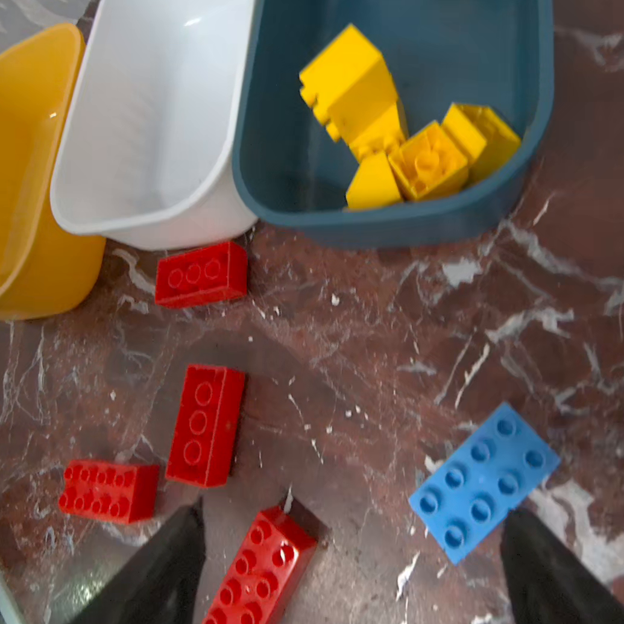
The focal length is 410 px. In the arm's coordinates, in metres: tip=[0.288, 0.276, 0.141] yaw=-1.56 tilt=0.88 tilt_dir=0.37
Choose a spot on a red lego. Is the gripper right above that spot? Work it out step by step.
Red lego: pixel (272, 559)
Going straight down, the gripper lands at: (436, 485)
Gap right in the image ≈ -0.085 m
Gap up in the image ≈ -0.035 m
Image right, in the arm's axes = (cos(yaw), sin(yaw)) = (cos(-1.56), sin(-1.56)) = (0.011, -1.000)
Image up, in the arm's axes = (-sin(yaw), cos(yaw)) = (1.000, 0.011)
Move = gap right × image right + gap up × image up = -0.085 × (0.011, -1.000) + (-0.035) × (1.000, 0.011) = (-0.036, 0.085) m
Target = tip + move = (0.288, 0.276) + (-0.036, 0.085) = (0.252, 0.361) m
Distance to move = √((-0.036)² + 0.085²) = 0.092 m
Lined up (within 0.02 m)? 0.092 ≥ 0.02, so no
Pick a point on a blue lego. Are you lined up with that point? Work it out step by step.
Blue lego: pixel (504, 459)
Going straight down, the gripper lands at: (436, 485)
Gap right in the image ≈ 0.031 m
Gap up in the image ≈ 0.011 m
Image right, in the arm's axes = (cos(yaw), sin(yaw)) = (cos(-1.56), sin(-1.56)) = (0.011, -1.000)
Image up, in the arm's axes = (-sin(yaw), cos(yaw)) = (1.000, 0.011)
Move = gap right × image right + gap up × image up = 0.031 × (0.011, -1.000) + 0.011 × (1.000, 0.011) = (0.011, -0.031) m
Target = tip + move = (0.288, 0.276) + (0.011, -0.031) = (0.299, 0.245) m
Distance to move = √(0.011² + (-0.031)²) = 0.033 m
Lined up (within 0.02 m)? 0.033 ≥ 0.02, so no
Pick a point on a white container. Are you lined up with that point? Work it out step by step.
White container: pixel (143, 180)
Going straight down, the gripper lands at: (436, 485)
Gap right in the image ≈ -0.237 m
Gap up in the image ≈ 0.220 m
Image right, in the arm's axes = (cos(yaw), sin(yaw)) = (cos(-1.56), sin(-1.56)) = (0.011, -1.000)
Image up, in the arm's axes = (-sin(yaw), cos(yaw)) = (1.000, 0.011)
Move = gap right × image right + gap up × image up = -0.237 × (0.011, -1.000) + 0.220 × (1.000, 0.011) = (0.217, 0.239) m
Target = tip + move = (0.288, 0.276) + (0.217, 0.239) = (0.505, 0.515) m
Distance to move = √(0.217² + 0.239²) = 0.323 m
Lined up (within 0.02 m)? 0.323 ≥ 0.02, so no
